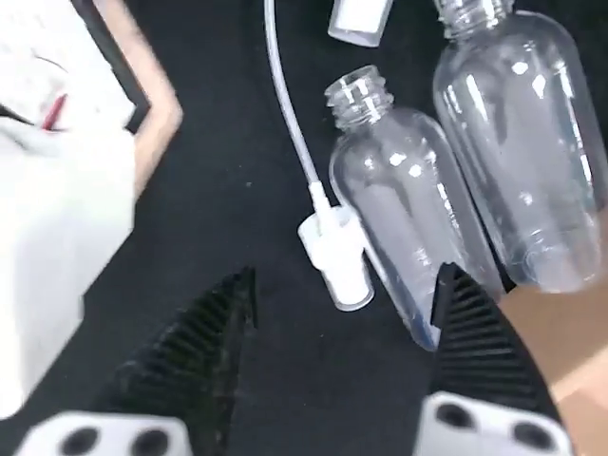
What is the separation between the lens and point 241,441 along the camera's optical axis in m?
0.26

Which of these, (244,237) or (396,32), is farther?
(244,237)

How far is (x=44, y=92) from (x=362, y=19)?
117 millimetres

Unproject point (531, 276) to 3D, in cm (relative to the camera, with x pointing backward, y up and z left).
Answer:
(-15.9, -2.0, -8.6)

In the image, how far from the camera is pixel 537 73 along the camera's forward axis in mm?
126

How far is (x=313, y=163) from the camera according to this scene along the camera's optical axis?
7.00 inches

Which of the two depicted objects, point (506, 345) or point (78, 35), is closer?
point (506, 345)

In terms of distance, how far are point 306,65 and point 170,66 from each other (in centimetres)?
5.0

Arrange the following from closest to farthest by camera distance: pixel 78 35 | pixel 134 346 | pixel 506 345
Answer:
pixel 506 345 → pixel 78 35 → pixel 134 346

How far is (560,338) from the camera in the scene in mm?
164

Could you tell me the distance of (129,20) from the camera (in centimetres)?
15.2

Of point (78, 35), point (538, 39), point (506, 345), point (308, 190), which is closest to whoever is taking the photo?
point (506, 345)

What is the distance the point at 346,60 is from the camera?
0.16 metres

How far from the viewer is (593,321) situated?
0.516 feet

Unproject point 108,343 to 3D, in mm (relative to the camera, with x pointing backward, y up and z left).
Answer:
(-223, -62, 97)

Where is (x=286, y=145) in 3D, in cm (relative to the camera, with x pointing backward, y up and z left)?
(-17.4, 3.1, 0.5)

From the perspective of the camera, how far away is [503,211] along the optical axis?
152 mm

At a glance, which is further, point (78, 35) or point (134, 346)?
point (134, 346)

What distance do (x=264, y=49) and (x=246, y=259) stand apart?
3.60 inches

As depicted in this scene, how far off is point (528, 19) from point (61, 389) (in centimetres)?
27.2

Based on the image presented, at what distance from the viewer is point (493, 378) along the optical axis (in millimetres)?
87

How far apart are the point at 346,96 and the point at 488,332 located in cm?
8.5
